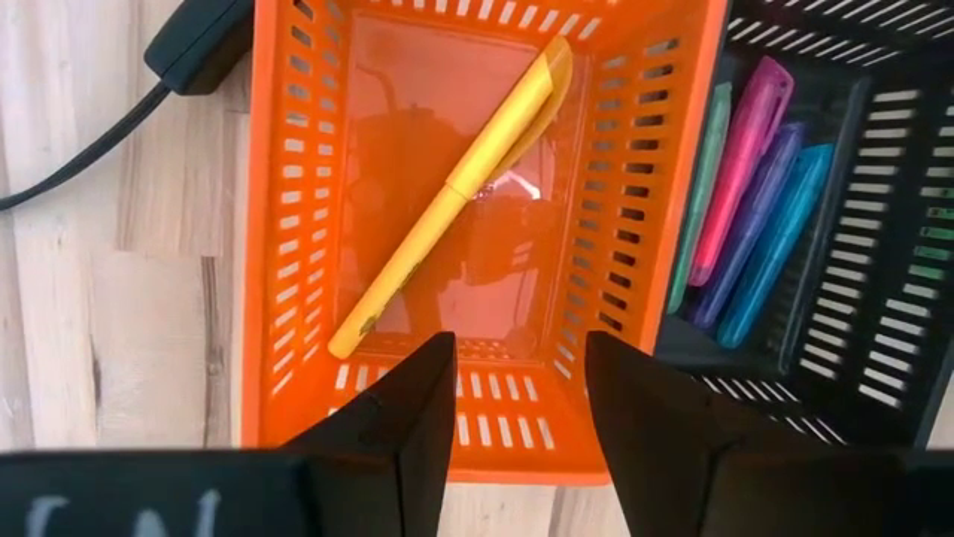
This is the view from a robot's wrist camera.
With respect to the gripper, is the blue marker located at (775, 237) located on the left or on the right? Pretty sure it's right.
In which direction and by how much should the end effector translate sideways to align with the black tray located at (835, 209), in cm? For the black tray located at (835, 209): 13.6 cm right.
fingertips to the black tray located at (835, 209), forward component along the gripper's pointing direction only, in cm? 9.9 cm.
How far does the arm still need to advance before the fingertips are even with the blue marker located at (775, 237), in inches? About 3.5 in, forward only.
